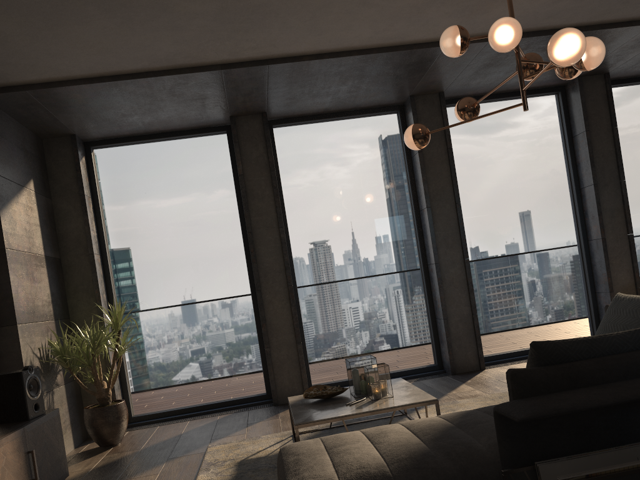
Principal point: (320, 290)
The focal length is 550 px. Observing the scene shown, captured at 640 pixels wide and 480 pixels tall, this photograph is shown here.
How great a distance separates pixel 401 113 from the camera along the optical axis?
611 cm

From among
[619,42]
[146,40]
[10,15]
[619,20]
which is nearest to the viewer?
[10,15]

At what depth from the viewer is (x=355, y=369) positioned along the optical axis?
3924 millimetres

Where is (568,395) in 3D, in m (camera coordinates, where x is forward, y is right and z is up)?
(2.11, 0.95, -0.40)

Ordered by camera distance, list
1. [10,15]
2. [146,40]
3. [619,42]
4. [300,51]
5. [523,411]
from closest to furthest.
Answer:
[523,411], [10,15], [146,40], [300,51], [619,42]

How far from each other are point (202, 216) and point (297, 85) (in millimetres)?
1717

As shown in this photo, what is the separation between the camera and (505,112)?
20.6 feet

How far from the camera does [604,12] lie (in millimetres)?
4619

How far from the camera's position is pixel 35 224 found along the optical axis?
499cm

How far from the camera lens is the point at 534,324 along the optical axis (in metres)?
6.30

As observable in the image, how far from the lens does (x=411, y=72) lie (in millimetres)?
5203

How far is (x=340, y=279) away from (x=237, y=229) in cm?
125

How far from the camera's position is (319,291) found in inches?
238

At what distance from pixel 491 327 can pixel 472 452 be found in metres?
4.15

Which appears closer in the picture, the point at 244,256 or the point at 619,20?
the point at 619,20

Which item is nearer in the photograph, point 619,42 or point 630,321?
point 630,321

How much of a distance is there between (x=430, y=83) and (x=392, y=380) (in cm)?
310

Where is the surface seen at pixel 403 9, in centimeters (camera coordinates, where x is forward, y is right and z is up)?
(403, 61, 206)

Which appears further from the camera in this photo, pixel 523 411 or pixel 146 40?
pixel 146 40

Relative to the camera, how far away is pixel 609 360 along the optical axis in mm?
2234

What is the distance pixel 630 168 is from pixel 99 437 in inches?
252

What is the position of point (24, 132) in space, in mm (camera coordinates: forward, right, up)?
(5043, -2704, 1447)

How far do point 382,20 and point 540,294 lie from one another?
3625 millimetres
